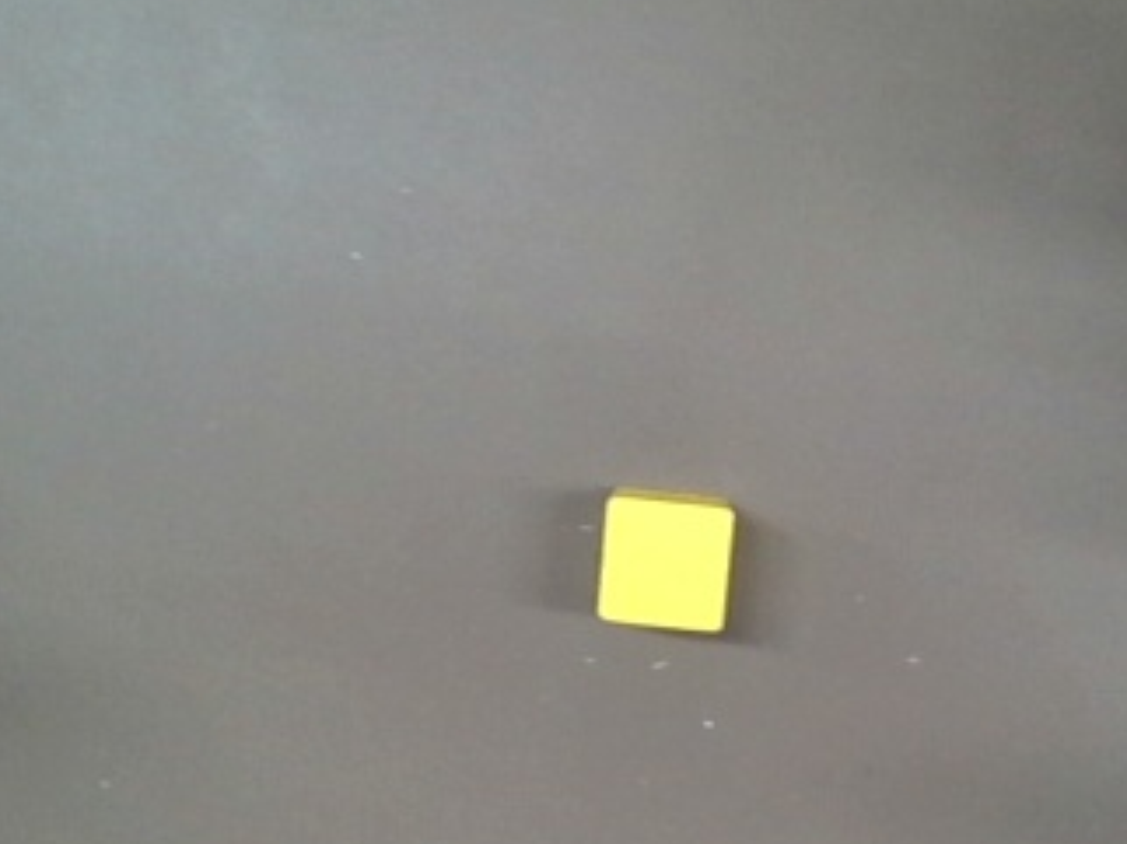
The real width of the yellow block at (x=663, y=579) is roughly 5.0 centimeters.
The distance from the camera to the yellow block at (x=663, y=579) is 54.2 centimeters.
